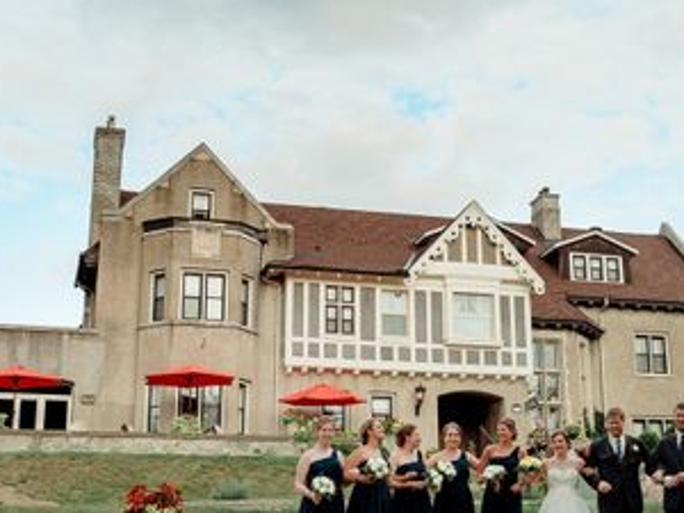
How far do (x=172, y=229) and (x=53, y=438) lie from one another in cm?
926

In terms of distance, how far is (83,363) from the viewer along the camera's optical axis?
3817 centimetres

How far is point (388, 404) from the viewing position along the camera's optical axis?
40.4 m

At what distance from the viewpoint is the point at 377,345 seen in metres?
40.7

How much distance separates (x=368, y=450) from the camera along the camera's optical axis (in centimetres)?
1329

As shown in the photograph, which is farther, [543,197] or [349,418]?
[543,197]

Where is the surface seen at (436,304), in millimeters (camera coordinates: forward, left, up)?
(41687, -3523, -1787)

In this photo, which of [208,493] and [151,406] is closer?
[208,493]

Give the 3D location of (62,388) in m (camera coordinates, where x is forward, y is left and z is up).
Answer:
(37.85, 9.04, -4.36)

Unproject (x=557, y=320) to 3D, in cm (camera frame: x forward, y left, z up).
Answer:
(4274, -830, -246)

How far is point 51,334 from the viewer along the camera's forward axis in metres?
38.1

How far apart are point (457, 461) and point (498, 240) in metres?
29.3

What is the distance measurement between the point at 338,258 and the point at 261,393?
5918mm

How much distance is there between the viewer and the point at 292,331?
3993 centimetres

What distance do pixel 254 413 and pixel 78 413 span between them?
5.71m

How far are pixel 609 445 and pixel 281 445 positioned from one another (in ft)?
71.1

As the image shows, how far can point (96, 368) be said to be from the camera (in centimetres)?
3834

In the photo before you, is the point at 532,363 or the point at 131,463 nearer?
the point at 131,463

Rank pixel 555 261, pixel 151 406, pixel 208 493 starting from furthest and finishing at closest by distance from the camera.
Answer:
pixel 555 261, pixel 151 406, pixel 208 493

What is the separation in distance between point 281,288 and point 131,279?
520 centimetres

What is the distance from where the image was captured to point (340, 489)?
527 inches

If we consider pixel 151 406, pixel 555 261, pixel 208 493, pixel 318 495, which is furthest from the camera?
pixel 555 261

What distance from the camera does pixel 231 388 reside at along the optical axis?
127ft
